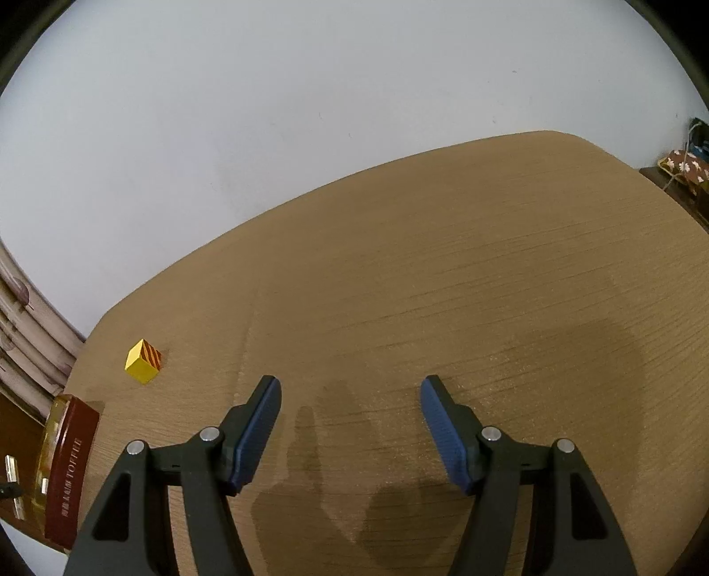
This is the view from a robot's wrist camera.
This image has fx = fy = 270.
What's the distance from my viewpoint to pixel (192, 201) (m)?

Around 0.395m

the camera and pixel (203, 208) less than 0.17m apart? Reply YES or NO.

NO

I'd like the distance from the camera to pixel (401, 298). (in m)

Around 0.170m

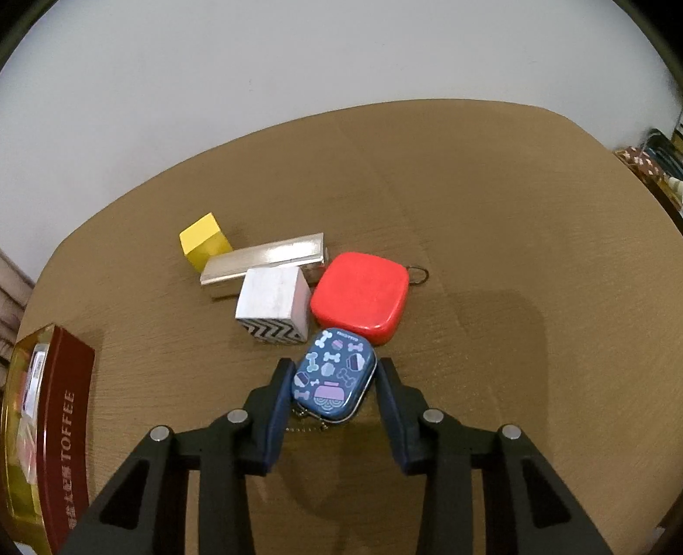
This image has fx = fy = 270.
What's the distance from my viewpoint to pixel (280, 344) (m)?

Around 0.145m

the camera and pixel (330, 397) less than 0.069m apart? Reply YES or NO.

NO

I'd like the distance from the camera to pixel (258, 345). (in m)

Around 0.146m

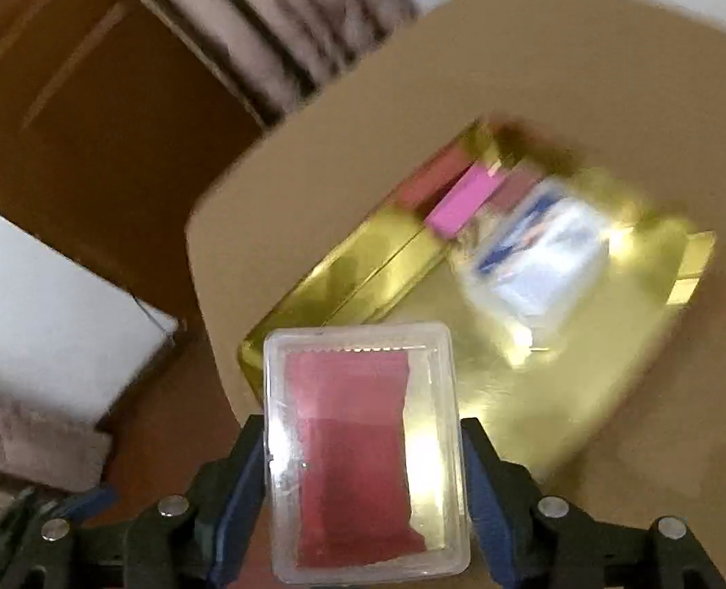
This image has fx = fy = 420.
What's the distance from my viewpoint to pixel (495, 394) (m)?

Around 0.212m

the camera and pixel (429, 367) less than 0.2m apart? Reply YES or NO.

YES

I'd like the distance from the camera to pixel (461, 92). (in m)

Around 0.347m

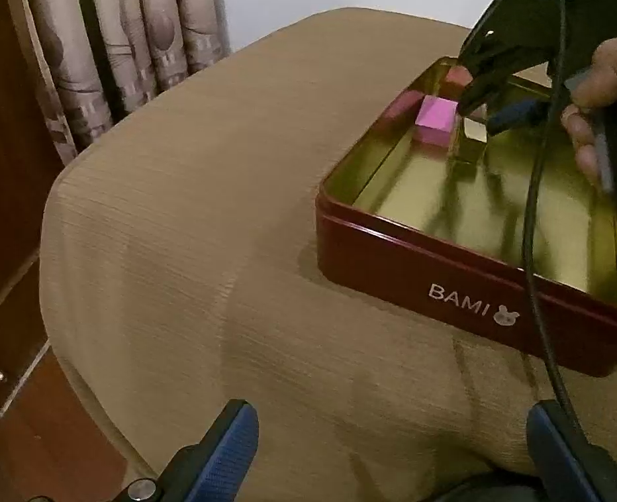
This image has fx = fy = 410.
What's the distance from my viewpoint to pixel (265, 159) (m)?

Around 0.313m

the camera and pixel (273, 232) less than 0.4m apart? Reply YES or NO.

YES

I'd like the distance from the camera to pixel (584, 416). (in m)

Around 0.158m

